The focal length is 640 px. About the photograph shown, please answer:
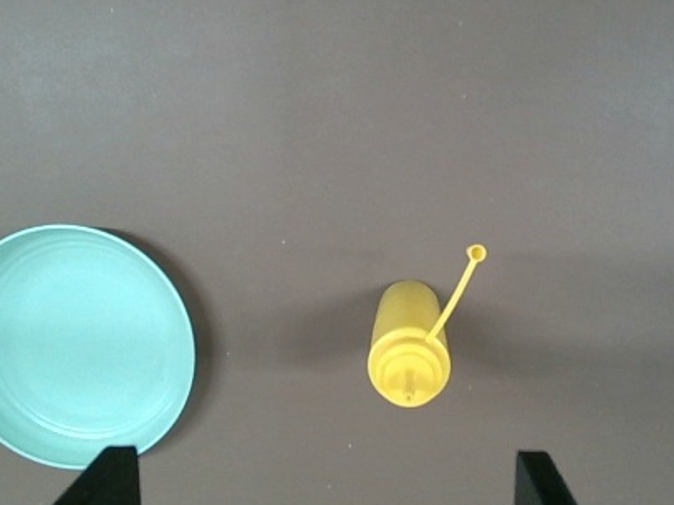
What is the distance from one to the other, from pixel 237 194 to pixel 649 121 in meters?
0.320

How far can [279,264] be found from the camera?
1.680ft

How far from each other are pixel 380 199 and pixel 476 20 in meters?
0.152

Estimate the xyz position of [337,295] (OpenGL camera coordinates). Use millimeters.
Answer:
(0, -34, -512)

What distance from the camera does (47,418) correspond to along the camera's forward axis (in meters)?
0.547

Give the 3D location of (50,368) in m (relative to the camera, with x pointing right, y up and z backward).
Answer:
(-0.235, -0.095, -0.541)

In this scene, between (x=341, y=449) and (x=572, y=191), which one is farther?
(x=341, y=449)

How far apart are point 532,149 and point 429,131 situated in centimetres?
7.9

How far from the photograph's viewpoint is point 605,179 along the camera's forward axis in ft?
1.560

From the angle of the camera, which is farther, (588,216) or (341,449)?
(341,449)

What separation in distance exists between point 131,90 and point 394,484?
0.381 metres

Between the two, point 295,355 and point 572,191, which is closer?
point 572,191

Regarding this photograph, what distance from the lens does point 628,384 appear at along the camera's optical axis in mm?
499

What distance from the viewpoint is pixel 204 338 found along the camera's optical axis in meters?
0.529

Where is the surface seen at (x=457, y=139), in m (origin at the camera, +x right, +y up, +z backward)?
(0.092, 0.086, -0.482)

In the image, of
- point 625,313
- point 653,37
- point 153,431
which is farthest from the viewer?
point 153,431

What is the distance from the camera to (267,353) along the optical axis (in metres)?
0.525

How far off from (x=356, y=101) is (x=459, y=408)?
0.256 metres

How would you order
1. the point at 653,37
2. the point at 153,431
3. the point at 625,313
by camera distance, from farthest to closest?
1. the point at 153,431
2. the point at 625,313
3. the point at 653,37

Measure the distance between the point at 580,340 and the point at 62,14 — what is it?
477mm

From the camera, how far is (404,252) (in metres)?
0.500

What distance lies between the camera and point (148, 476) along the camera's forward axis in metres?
0.554

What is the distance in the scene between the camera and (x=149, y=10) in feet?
1.611
